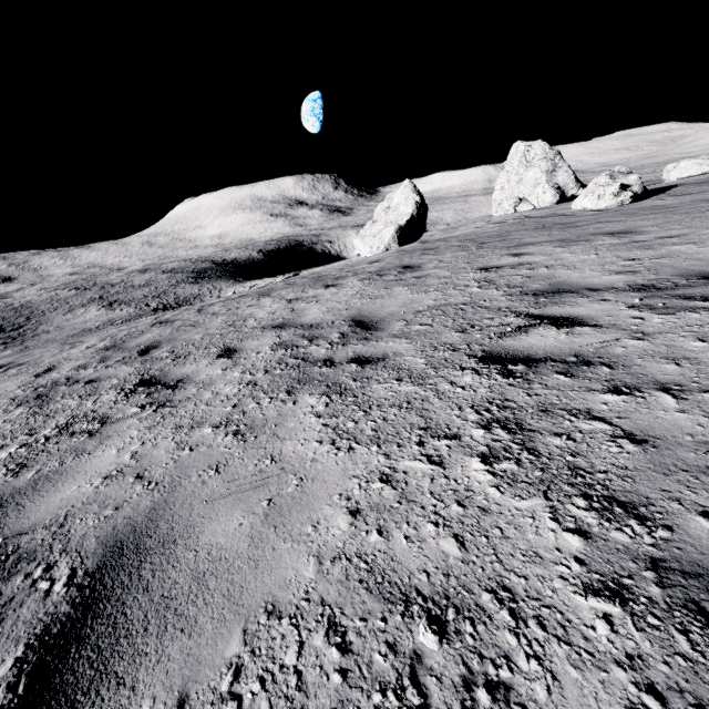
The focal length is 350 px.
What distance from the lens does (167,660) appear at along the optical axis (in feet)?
4.15

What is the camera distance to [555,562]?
1.32 meters

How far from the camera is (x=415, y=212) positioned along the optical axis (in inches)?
1219

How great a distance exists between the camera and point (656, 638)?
1053mm

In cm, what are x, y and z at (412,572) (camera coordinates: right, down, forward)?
(23, 86, 140)

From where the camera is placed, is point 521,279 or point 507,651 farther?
point 521,279

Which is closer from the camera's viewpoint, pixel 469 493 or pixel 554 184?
pixel 469 493

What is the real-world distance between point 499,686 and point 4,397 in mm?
7089

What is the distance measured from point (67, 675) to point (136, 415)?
98.4 inches

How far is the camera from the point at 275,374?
377cm

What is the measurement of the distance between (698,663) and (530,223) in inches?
572

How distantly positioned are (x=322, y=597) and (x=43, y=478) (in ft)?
8.45

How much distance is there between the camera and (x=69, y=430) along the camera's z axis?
11.4ft

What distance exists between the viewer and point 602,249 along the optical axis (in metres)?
5.98

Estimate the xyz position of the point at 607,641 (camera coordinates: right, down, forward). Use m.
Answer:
(0.76, 0.87, 1.07)

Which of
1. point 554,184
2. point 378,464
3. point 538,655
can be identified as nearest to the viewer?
point 538,655

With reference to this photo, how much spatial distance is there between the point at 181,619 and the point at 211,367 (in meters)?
3.42

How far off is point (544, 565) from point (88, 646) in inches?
69.7

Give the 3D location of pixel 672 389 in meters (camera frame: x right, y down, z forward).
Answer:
(1.93, 0.21, 2.15)

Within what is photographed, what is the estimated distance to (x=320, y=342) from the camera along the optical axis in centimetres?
454

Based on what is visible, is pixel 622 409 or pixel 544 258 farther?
pixel 544 258

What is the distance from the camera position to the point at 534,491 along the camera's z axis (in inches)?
64.9

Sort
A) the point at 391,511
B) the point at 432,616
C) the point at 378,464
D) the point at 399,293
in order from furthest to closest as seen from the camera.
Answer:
the point at 399,293, the point at 378,464, the point at 391,511, the point at 432,616
